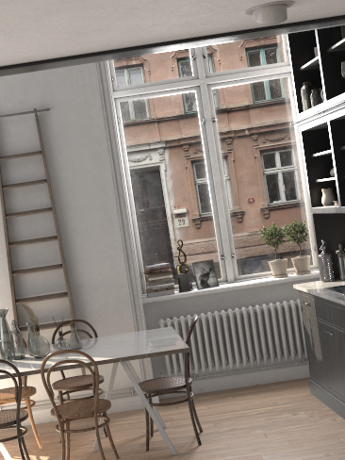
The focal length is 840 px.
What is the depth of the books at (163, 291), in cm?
782.5
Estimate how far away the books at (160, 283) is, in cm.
784.0
